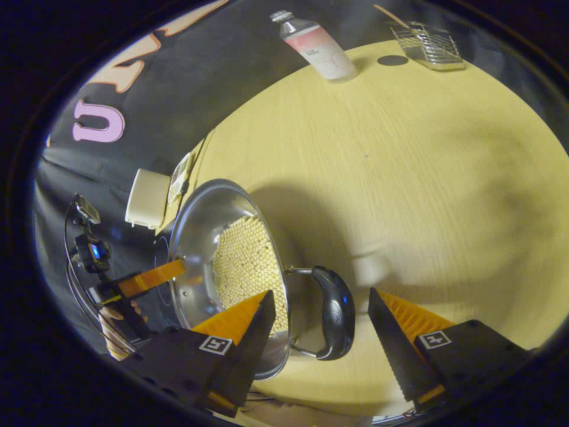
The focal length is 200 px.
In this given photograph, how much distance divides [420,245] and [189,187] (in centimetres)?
54.4

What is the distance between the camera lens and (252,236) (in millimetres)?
254

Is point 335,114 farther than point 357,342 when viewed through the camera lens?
Yes

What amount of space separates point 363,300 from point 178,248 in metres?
0.308

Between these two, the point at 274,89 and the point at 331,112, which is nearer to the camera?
the point at 331,112

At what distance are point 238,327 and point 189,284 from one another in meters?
0.261

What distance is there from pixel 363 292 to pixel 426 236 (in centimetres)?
8.0

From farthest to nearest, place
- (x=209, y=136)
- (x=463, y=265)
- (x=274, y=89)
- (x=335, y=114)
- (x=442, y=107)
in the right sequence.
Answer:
(x=209, y=136) > (x=274, y=89) > (x=335, y=114) > (x=442, y=107) > (x=463, y=265)

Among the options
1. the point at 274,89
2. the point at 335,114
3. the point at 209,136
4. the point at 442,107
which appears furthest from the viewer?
the point at 209,136

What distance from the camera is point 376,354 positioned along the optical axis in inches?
4.63

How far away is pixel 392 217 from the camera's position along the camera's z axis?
149 millimetres

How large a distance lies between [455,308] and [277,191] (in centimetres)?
25.0

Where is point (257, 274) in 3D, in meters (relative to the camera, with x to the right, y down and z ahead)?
(-0.037, 0.089, 0.232)

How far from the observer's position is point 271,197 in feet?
0.834

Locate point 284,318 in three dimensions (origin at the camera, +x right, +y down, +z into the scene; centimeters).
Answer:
(-0.5, 13.6, 18.9)

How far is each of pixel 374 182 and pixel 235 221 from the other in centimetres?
20.6

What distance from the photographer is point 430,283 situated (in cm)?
11.2

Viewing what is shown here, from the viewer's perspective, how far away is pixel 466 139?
108mm

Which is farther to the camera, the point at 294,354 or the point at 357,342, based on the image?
the point at 294,354

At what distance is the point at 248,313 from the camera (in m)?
0.108

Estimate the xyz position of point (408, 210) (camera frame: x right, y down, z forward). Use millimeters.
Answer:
(107, -3, 141)

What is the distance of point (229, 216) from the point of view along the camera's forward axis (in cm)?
28.4

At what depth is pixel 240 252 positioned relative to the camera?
0.264 meters
